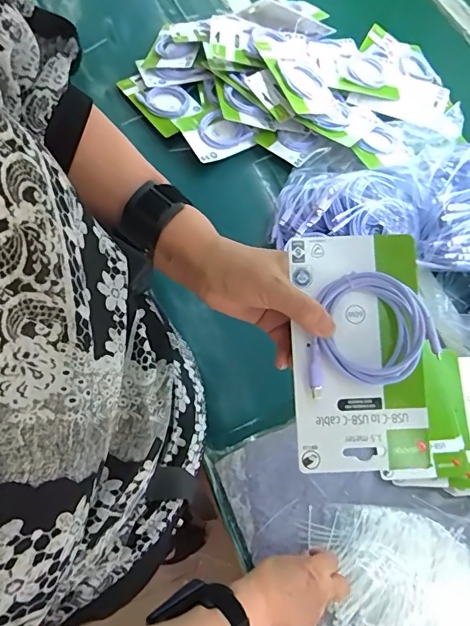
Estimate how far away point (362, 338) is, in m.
0.33
